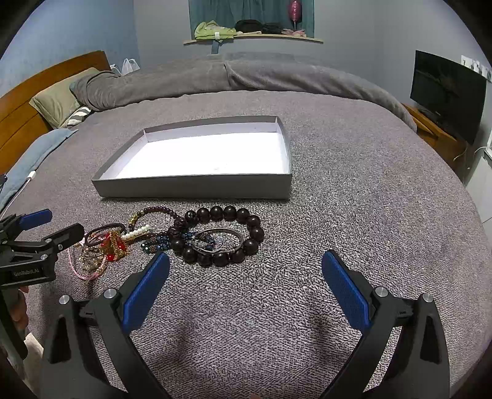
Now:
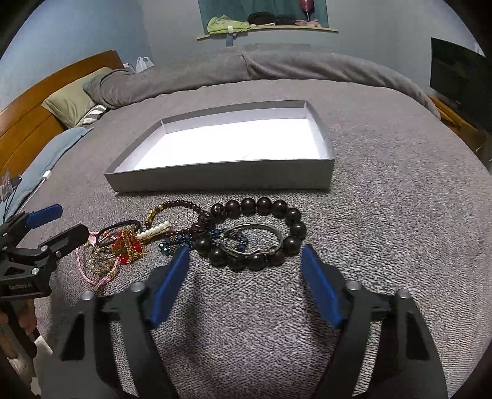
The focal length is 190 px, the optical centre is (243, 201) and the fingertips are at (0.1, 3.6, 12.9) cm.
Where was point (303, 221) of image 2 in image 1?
[262, 226]
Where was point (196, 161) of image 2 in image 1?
[174, 173]
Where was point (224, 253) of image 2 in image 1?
[195, 252]
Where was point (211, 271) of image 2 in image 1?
[184, 266]
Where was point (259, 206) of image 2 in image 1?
[225, 213]
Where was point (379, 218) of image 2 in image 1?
[331, 225]
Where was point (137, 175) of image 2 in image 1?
[121, 183]
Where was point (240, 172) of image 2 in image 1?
[211, 184]
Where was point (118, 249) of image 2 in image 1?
[106, 248]
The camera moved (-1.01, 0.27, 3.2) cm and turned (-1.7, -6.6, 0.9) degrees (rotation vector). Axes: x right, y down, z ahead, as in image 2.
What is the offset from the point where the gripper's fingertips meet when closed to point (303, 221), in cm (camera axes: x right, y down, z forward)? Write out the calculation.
Match in image 1: (262, 226)
Lens distortion: too large to triangulate
Depth by eye ≈ 15.9 cm
Right of the camera ≈ 5.3 cm
Down from the camera ≈ 1.7 cm
From the fingertips = (right, down, depth) − fingertips = (5.3, 1.7, 15.9) − (0.1, 3.6, 12.9) = (5.2, -1.9, 3.0) cm
Between the fingers? no
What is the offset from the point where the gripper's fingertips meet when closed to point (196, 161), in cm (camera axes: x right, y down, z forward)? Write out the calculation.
Match in image 1: (174, 173)
Lens distortion: small
Without the rotation = (174, 173) rotated by (1.7, 6.6, -0.9) degrees = (197, 169)
Parallax in y = 169 − 161 = 8 px, too small to triangulate
Depth by eye ≈ 26.0 cm
Right of the camera ≈ -6.6 cm
Down from the camera ≈ -5.7 cm
From the fingertips = (right, down, depth) − fingertips = (-6.6, -5.7, 26.0) − (0.1, 3.6, 12.9) = (-6.7, -9.3, 13.1) cm
Between the fingers? no
